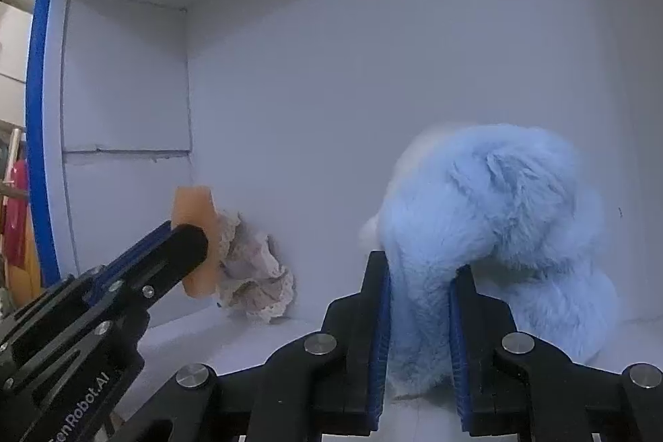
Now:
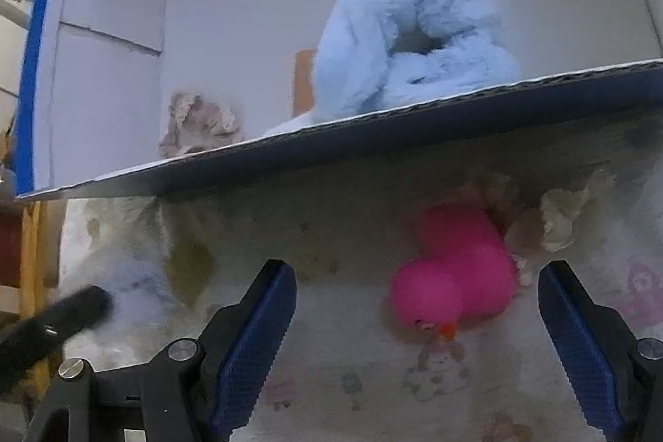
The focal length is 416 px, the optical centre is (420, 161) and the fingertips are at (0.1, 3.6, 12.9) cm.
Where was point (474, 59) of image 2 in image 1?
[568, 320]
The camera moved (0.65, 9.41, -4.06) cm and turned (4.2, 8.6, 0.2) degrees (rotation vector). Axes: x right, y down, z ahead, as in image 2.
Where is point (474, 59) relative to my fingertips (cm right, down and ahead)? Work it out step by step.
Same point in image 1: (568, 320)
Lens distortion: large, but it mostly cancels out here
Corrected for the turn = (568, 320) rotated by (-4.2, -8.6, -0.2) degrees = (505, 348)
Disparity in y = 348 − 59 = 289 px
Pixels from centre = 348 − 161 = 187 px
Depth = (focal length × move down − pixels from centre × move ahead) ÷ disparity = (416 × 9.41 − 187 × (-4.06)) ÷ 289 = (3914.56 − (-759.22)) ÷ 289 = 4673.78 ÷ 289 = 16.2 cm
Right of the camera ≈ 2.2 cm
Down from the camera ≈ -4.1 cm
Offset = (right, down, depth) − fingertips = (2.2, -4.1, 16.2) − (0.1, 3.6, 12.9) = (2.1, -7.7, 3.3) cm
Between the fingers? no
